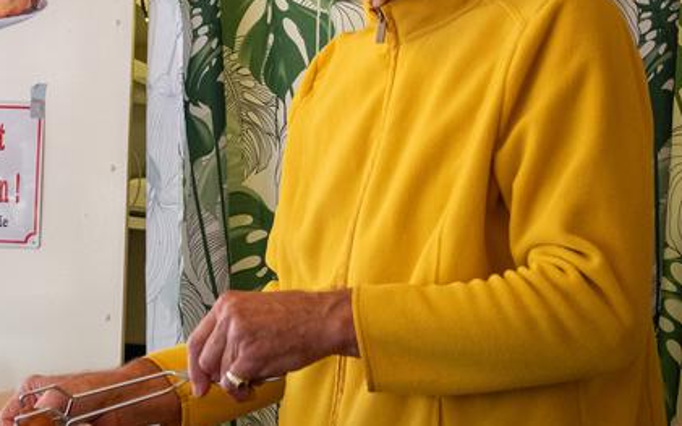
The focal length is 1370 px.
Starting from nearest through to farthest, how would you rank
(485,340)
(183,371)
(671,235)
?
(485,340) → (183,371) → (671,235)

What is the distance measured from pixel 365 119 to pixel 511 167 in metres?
0.24

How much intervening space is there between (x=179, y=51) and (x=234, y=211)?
367mm

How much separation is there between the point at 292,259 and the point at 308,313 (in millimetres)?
373

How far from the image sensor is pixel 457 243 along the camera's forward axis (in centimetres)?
156

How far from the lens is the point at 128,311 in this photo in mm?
3022

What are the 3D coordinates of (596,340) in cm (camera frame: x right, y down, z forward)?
(27, 14, 148)

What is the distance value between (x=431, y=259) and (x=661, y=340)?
1343 mm

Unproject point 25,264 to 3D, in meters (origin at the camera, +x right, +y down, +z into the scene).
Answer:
(-0.71, 0.12, 3.01)

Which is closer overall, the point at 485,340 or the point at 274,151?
the point at 485,340

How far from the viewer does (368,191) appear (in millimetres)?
1659

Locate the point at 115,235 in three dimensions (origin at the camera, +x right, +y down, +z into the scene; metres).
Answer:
(-0.49, 0.05, 2.97)

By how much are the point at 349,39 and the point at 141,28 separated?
1165 mm

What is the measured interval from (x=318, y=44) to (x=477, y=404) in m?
1.48

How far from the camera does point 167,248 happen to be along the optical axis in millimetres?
2846

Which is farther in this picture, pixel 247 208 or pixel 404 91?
pixel 247 208

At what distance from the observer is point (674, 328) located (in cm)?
277

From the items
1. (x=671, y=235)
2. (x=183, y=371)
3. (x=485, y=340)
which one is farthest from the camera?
(x=671, y=235)

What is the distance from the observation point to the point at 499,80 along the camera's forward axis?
155cm

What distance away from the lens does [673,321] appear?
2770mm

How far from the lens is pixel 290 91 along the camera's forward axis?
2.93m

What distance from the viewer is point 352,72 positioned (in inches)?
71.7

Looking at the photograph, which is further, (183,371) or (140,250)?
(140,250)
